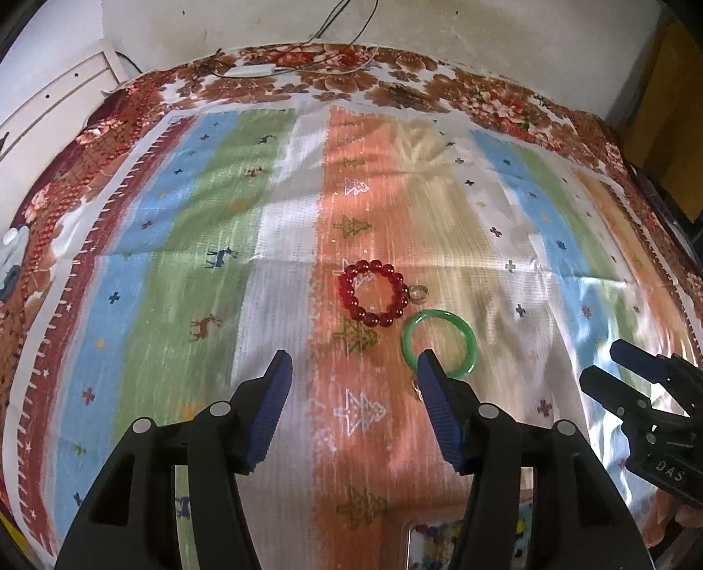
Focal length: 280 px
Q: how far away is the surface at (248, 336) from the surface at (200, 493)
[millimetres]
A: approximately 198 millimetres
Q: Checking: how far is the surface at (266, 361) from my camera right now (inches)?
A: approximately 8.7 inches
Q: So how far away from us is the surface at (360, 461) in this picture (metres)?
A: approximately 0.187 metres
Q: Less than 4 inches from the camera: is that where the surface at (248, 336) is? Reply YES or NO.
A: NO
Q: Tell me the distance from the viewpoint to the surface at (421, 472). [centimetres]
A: approximately 18.4 centimetres
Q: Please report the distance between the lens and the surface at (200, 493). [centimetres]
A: approximately 4.3 centimetres
